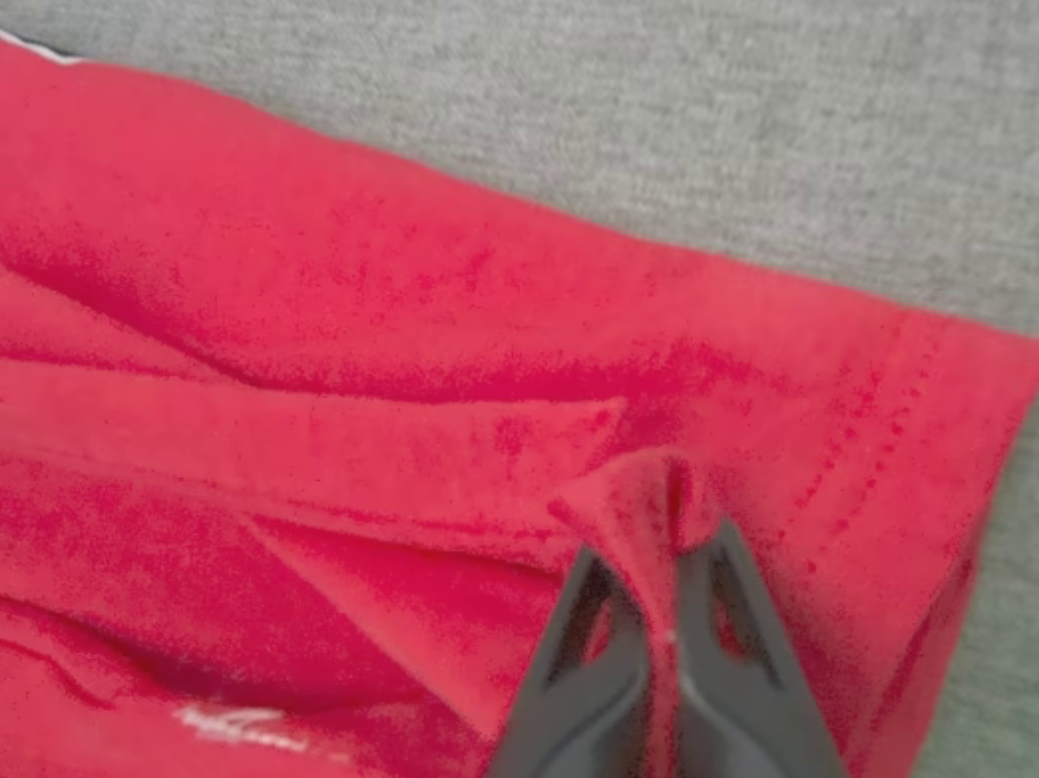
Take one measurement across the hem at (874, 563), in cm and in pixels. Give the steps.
True size ~ 2.5 cm
Edges: (783, 534), (970, 595)
Size in pixels = sqrt((970 - 783)**2 + (595 - 534)**2) = 197 px
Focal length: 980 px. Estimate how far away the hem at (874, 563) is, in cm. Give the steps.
Depth = focal length * true size / size in pixels = 980 * 2.5 / 197 = 12.4 cm
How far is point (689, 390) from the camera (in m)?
0.132
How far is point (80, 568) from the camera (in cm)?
15.6
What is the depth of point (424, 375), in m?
0.143
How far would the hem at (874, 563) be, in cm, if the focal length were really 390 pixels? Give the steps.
Depth = focal length * true size / size in pixels = 390 * 2.5 / 197 = 4.9 cm
